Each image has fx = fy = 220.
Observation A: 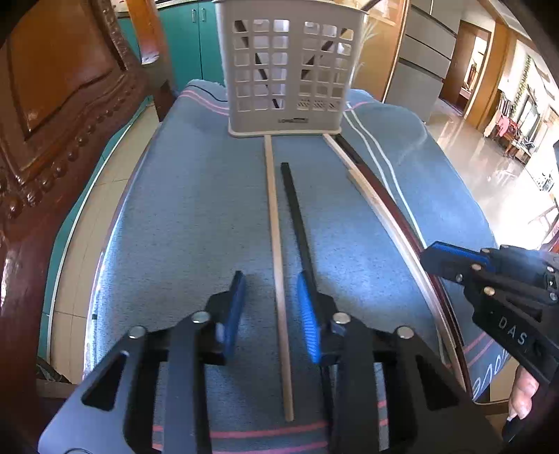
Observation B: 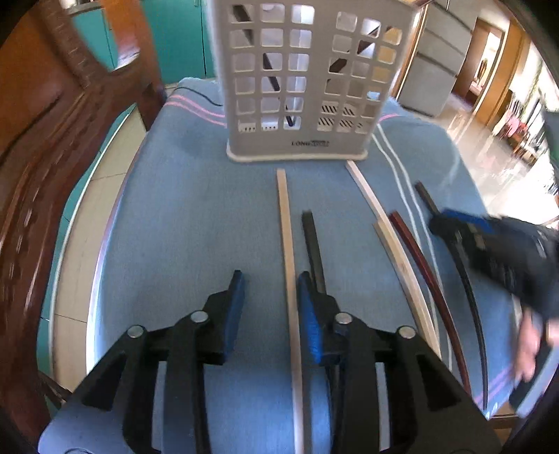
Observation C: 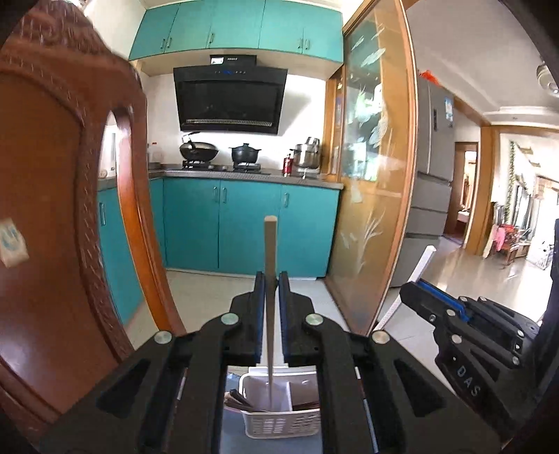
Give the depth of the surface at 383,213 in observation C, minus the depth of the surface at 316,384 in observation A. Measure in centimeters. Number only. 86.5
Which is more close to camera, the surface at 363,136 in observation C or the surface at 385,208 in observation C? surface at 385,208 in observation C
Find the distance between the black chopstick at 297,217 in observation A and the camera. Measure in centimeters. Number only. 15.4
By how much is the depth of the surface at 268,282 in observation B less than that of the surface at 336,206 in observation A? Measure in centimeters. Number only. 3.8
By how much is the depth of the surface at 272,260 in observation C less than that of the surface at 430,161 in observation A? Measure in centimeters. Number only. 9.5
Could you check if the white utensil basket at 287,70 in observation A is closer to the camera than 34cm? Yes
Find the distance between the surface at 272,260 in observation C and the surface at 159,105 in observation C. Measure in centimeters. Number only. 218.6
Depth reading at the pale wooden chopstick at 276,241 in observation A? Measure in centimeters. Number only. 14.1
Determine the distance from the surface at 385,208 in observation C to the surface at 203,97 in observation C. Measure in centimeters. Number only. 155.9
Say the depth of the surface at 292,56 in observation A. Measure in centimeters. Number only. 15.0
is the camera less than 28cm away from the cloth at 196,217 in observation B Yes
